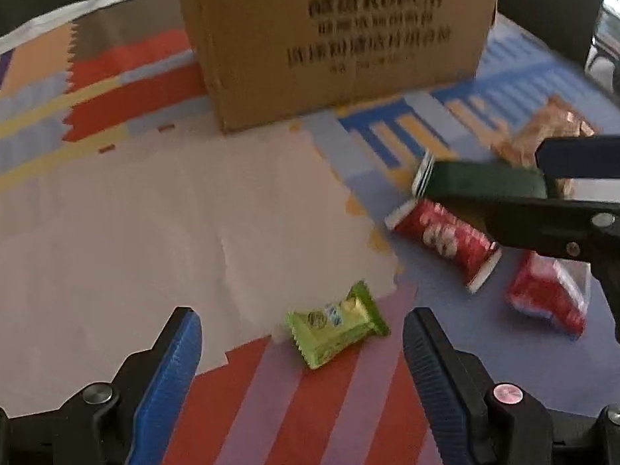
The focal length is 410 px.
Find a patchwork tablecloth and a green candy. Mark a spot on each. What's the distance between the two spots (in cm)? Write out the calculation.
Patchwork tablecloth: at (55, 225), depth ~ 24.3 cm
Green candy: at (337, 324), depth ~ 18.4 cm
Difference in the image plane ~ 19.0 cm
Depth difference = 24.3 - 18.4 = 5.9 cm
Distance = sqrt(difference in the image plane**2 + depth difference**2) = sqrt(19.0**2 + 5.9**2) = 19.9 cm
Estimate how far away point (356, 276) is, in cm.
21.5
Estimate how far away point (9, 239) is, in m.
0.24
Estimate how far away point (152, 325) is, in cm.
19.9
